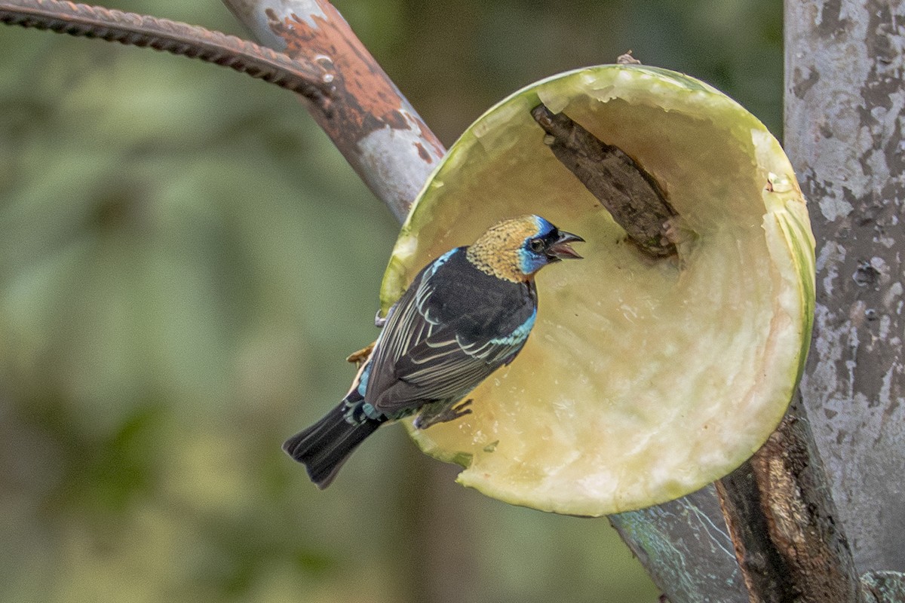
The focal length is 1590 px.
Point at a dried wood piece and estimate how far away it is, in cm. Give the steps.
Location: (612, 181)
Endpoints: (538, 105), (674, 253)
Size in the image = sqrt((674 - 538)^2 + (253 - 105)^2) = 201 px
True size: about 7.0 cm
Distance = focal length * true size / size in the image = 1590 * 7.0 / 201 = 55.4 cm
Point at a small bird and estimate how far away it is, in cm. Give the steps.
Location: (440, 340)
Endpoints: (308, 472), (555, 226)
Size in the image = sqrt((555 - 308)^2 + (472 - 226)^2) = 349 px
True size: about 13.0 cm
Distance = focal length * true size / size in the image = 1590 * 13.0 / 349 = 59.2 cm
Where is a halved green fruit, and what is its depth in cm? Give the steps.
Location: (624, 311)
Endpoints: (602, 513), (656, 68)
Size in the image = sqrt((656 - 602)^2 + (513 - 68)^2) = 448 px
True size: about 16.0 cm
Distance = focal length * true size / size in the image = 1590 * 16.0 / 448 = 56.8 cm
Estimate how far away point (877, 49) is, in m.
0.604
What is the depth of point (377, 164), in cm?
63.6
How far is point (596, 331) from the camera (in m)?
0.599
